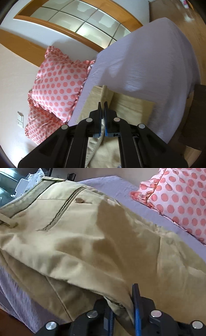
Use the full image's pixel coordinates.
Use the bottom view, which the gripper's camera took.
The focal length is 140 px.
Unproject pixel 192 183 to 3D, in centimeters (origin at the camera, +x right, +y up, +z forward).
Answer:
(31.8, 25.8, 37.1)

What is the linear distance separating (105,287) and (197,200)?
0.484 m

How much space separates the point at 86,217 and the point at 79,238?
38 millimetres

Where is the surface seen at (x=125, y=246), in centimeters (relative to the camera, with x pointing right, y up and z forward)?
(2.6, 0.6, 15.8)

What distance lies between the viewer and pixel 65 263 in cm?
10.0

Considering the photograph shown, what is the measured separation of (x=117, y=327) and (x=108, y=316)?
25mm

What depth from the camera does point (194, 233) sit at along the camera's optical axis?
410 millimetres

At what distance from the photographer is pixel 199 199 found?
1.220 ft

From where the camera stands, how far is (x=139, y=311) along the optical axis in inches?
2.98

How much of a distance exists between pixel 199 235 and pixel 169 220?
0.143m

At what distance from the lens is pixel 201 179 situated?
361mm

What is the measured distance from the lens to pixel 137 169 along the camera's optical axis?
0.540 m

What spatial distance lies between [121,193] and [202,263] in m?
0.304

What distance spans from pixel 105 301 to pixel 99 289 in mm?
10

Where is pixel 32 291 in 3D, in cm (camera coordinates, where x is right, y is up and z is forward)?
(-6.5, -3.5, 10.8)

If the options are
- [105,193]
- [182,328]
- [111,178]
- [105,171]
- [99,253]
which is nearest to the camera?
[182,328]

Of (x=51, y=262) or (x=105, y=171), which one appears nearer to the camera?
(x=51, y=262)

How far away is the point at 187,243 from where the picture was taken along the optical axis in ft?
1.157

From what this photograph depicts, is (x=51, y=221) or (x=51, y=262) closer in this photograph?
(x=51, y=262)

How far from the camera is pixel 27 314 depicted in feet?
0.538

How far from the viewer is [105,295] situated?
90mm

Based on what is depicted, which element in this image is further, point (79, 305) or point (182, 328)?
point (79, 305)

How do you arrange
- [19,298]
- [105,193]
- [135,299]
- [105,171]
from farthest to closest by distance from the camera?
[105,171]
[105,193]
[19,298]
[135,299]
